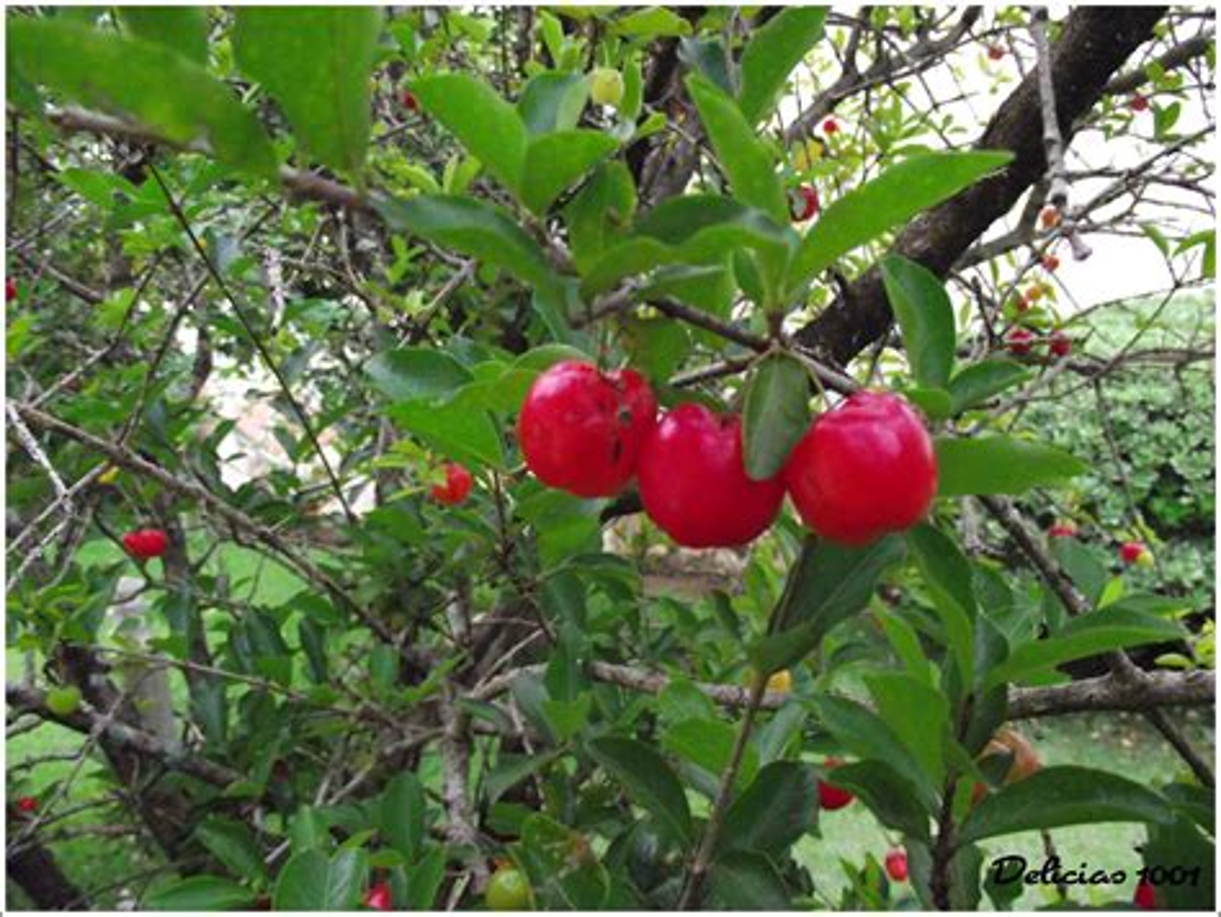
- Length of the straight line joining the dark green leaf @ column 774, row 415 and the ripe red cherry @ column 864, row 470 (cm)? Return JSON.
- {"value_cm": 1.5}
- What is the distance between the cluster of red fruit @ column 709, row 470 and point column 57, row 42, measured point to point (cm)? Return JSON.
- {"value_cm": 10.5}
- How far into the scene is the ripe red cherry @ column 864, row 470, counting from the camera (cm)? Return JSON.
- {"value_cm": 22.9}
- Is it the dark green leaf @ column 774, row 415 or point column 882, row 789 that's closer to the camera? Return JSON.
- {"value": "dark green leaf @ column 774, row 415"}
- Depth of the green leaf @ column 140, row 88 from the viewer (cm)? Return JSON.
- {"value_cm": 20.9}
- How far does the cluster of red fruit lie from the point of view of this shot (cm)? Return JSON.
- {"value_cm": 23.9}
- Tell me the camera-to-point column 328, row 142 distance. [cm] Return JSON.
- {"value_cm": 22.2}
